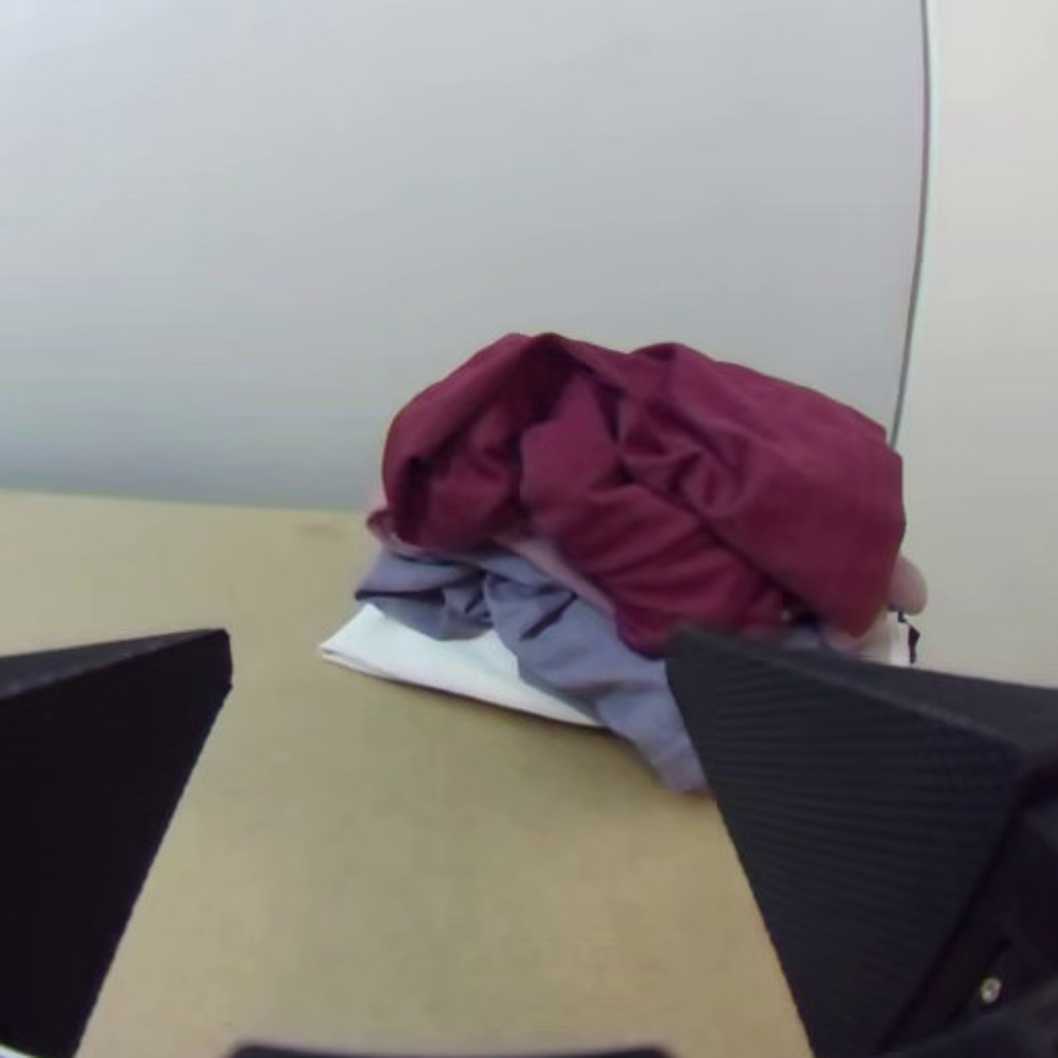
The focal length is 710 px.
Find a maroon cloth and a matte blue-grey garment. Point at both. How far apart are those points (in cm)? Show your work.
Maroon cloth: pixel (697, 475), depth ≈ 26.6 cm
Matte blue-grey garment: pixel (457, 598), depth ≈ 33.7 cm
Gap across the image ≈ 11.1 cm
Depth gap = 33.7 - 26.6 = 7.1 cm
Straight-line distance = √(gap across the image² + depth gap²) = √(11.1² + 7.1²) = 13.2 cm
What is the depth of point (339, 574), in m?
0.461
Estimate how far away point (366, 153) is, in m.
0.540
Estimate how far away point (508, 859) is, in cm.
23.5
